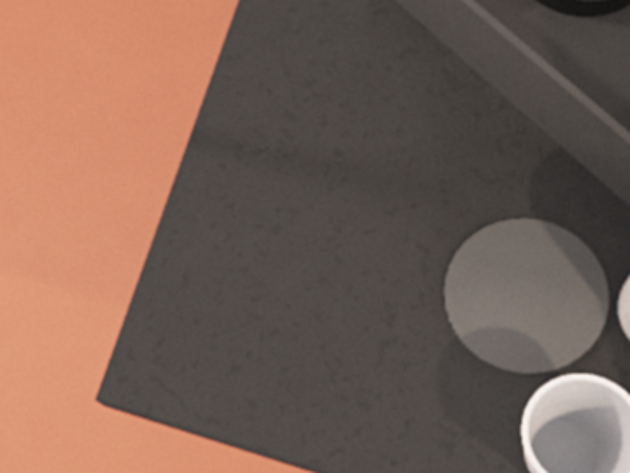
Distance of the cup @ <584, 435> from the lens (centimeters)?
Approx. 70 centimetres.

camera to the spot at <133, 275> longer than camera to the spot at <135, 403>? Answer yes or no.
Yes.

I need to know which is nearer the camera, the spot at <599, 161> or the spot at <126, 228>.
The spot at <599, 161>.

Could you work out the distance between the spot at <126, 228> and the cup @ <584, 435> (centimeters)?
Approx. 115 centimetres.

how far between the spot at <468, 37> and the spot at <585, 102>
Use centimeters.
Approx. 10 centimetres.

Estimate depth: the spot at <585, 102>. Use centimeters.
Approx. 69 centimetres.

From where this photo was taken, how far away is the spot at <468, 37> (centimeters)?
Approx. 76 centimetres.

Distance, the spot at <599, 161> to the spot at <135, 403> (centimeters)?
Approx. 34 centimetres.

